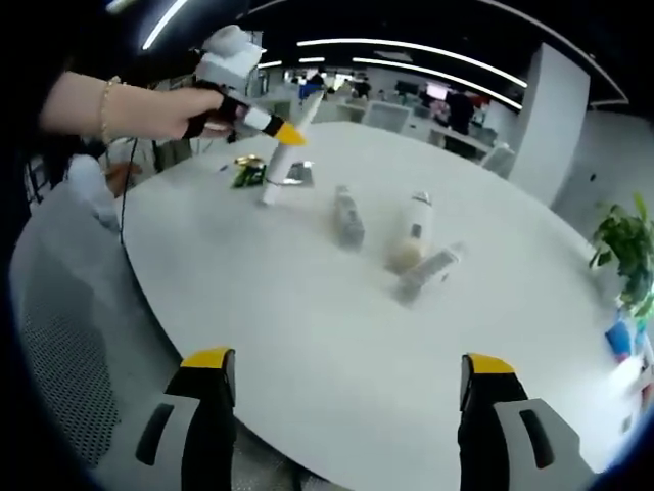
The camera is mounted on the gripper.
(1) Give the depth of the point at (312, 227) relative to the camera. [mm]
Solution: 292 mm
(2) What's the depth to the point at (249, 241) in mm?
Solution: 258 mm
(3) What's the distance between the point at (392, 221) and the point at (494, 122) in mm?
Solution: 5578 mm
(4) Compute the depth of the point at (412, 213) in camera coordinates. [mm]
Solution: 282 mm
